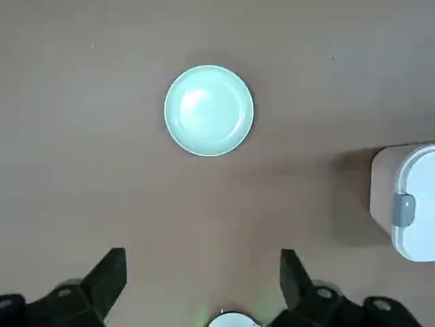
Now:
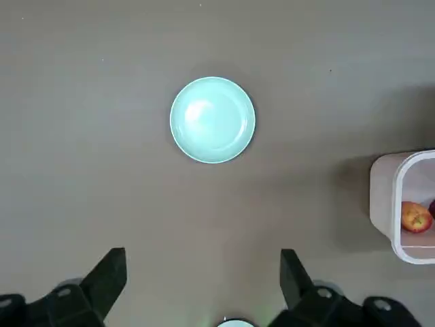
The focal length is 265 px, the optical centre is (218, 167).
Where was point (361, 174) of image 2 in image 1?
[362, 167]
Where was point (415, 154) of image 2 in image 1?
[421, 147]
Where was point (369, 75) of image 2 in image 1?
[373, 64]
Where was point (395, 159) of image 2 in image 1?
[399, 151]
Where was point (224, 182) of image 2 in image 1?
[221, 176]
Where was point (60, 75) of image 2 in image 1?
[49, 63]
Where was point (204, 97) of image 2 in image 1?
[201, 86]
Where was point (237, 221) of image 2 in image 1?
[234, 215]
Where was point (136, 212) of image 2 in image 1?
[131, 206]
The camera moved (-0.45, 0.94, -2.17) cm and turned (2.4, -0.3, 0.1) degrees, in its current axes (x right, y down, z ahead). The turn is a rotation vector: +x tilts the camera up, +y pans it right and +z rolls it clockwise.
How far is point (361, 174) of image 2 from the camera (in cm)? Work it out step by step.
Same point in image 1: (362, 167)
Lens distortion: small
Without the rotation = (362, 167) rotated by (-2.4, 0.3, -0.1) degrees = (364, 178)
Shift in y = 178 − 174 = 4 px, too small to triangulate
Estimated depth ≈ 66.3 cm
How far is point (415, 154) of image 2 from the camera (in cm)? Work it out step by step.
Same point in image 1: (421, 147)
Lens distortion: small
Without the rotation = (421, 147) rotated by (-2.4, 0.3, -0.1) degrees = (423, 158)
Shift in x = 423 − 415 = 8 px, too small to triangulate
Estimated depth ≈ 51.9 cm
